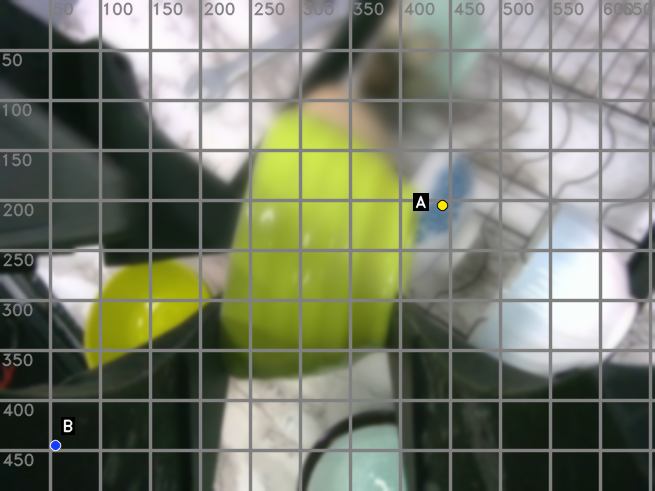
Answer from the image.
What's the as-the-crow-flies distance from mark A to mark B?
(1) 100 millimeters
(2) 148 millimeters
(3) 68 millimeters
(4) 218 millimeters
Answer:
4
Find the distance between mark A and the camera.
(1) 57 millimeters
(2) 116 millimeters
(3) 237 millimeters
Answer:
3
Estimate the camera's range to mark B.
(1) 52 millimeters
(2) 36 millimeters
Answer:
1
